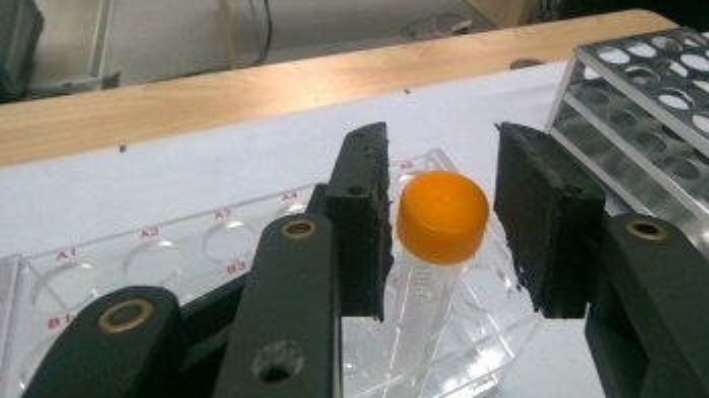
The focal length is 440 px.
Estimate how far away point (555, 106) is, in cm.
29.7
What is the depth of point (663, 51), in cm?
27.2
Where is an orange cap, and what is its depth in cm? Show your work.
Position in the image: (443, 202)
Opposite edges: (430, 260), (452, 174)
Apparent span = √((452 - 430)² + (260 - 174)²) = 89 px
Physical span ≈ 1.9 cm
Distance from the camera = focal length × physical span / apparent span = 440 × 1.9 / 89 = 9.4 cm
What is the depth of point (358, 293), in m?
0.08
